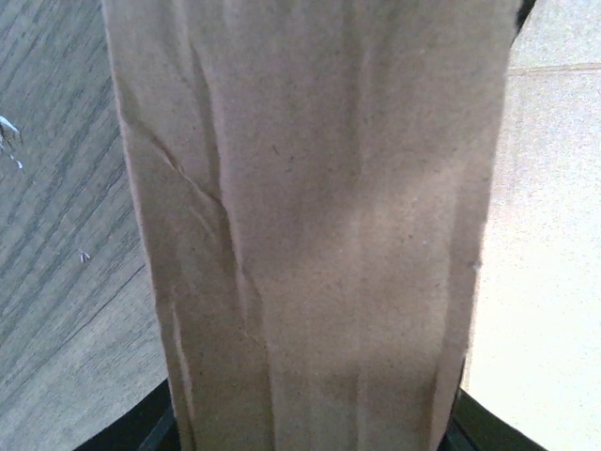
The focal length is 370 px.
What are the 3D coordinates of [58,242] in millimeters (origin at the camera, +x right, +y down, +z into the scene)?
(-111, 6, 165)

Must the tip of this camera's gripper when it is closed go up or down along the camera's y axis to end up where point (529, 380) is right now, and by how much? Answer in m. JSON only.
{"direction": "down", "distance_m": 0.025}

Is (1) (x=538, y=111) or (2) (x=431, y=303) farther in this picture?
(1) (x=538, y=111)

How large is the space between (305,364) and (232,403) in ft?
0.047

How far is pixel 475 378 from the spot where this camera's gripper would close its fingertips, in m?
0.090

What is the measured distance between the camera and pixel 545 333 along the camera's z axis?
137mm

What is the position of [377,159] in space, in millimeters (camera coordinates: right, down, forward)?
(9, -9, 47)

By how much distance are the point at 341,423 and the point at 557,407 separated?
0.132 m

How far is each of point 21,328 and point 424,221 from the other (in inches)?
8.40

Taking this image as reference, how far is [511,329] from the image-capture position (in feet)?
0.457

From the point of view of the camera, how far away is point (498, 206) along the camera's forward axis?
128 mm

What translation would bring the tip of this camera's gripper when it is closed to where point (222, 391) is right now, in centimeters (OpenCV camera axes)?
(-1.4, -0.8, -3.6)

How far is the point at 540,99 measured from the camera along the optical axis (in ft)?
0.385

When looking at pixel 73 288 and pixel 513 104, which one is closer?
pixel 513 104

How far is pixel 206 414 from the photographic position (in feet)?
0.200

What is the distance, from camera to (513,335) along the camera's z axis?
0.459 feet

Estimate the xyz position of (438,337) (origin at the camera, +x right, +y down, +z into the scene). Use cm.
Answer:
(1.9, 1.6, 5.3)

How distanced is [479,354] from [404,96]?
13.2 centimetres

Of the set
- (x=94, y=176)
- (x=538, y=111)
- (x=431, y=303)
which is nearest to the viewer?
(x=431, y=303)

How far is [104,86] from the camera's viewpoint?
5.57 inches

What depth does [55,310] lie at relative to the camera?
17.6 cm

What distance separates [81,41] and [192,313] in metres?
0.136

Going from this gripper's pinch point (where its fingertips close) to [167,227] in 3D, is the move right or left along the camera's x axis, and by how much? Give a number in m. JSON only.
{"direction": "left", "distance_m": 0.020}

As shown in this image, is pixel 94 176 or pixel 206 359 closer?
pixel 206 359

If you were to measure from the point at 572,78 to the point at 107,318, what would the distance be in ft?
0.675

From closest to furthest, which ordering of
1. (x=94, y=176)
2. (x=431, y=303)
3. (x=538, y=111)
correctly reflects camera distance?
(x=431, y=303) → (x=538, y=111) → (x=94, y=176)

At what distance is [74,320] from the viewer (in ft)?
0.575
